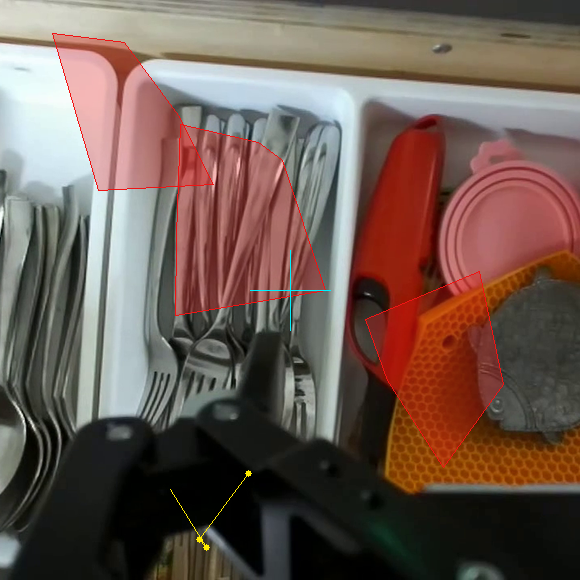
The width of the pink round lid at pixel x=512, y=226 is 3.2 inches.
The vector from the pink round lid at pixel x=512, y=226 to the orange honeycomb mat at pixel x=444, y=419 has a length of 4.5 inches.
